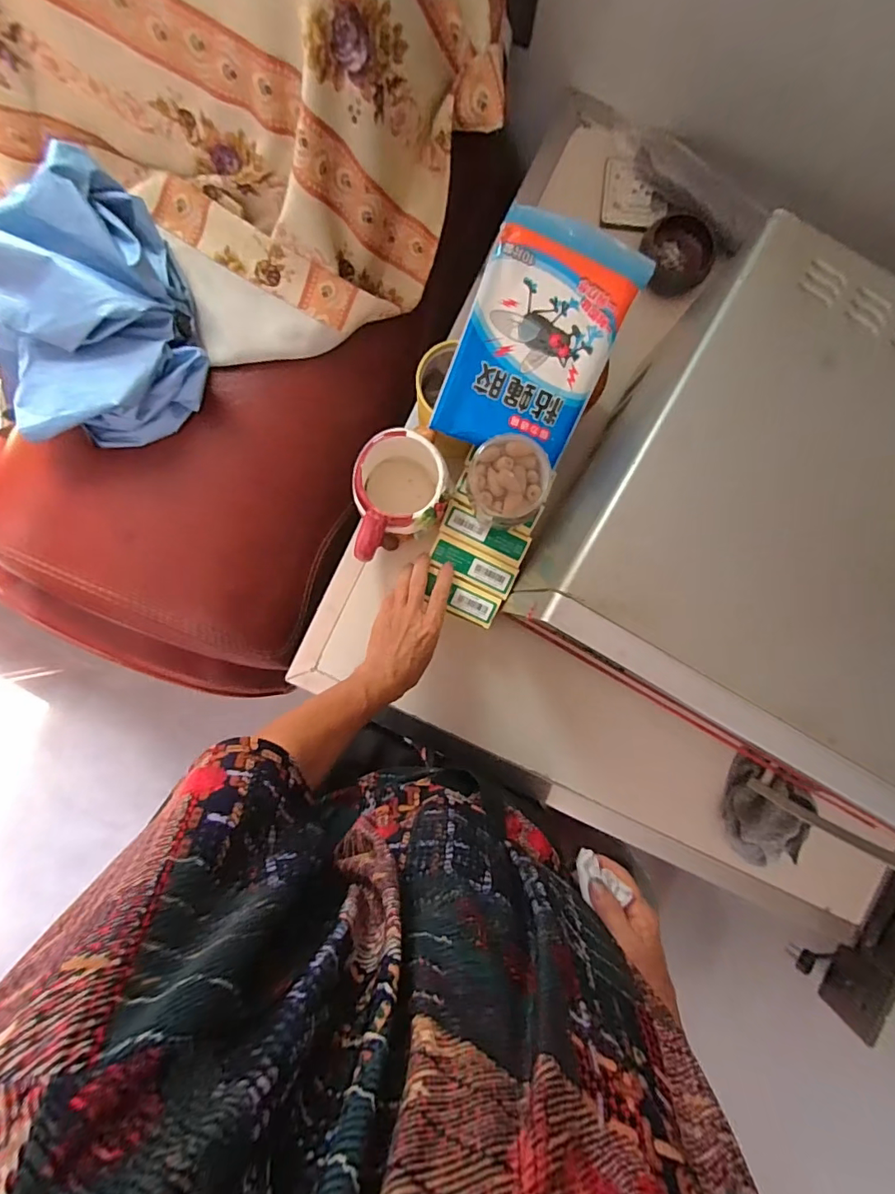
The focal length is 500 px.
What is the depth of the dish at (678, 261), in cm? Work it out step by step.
Edges: (676, 213), (676, 298)
Physical size ≈ 10.7 cm
Apparent size = 298 - 213 = 85 px
Distance from the camera = focal length · physical size / apparent size = 500 · 10.7 / 85 = 62.9 cm
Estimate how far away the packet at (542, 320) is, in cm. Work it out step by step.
Edges: (567, 218), (479, 447)
Physical size ≈ 24.2 cm
Apparent size = √((567 - 479)² + (447 - 218)²) = 245 px
Distance from the camera = focal length · physical size / apparent size = 500 · 24.2 / 245 = 49.4 cm
